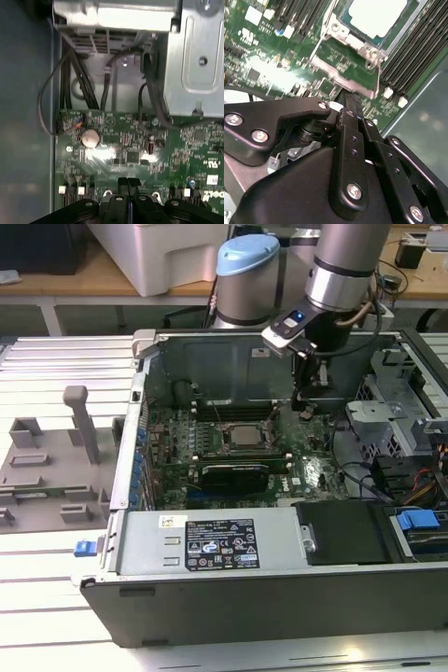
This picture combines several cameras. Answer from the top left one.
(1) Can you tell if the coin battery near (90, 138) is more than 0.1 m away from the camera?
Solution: yes
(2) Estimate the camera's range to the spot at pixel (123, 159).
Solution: 21 cm
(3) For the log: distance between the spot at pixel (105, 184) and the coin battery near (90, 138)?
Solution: 6 cm
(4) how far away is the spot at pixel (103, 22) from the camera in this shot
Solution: 12 cm
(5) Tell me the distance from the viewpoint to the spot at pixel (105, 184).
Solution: 22 cm
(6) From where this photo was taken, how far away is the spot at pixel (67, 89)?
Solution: 22 cm
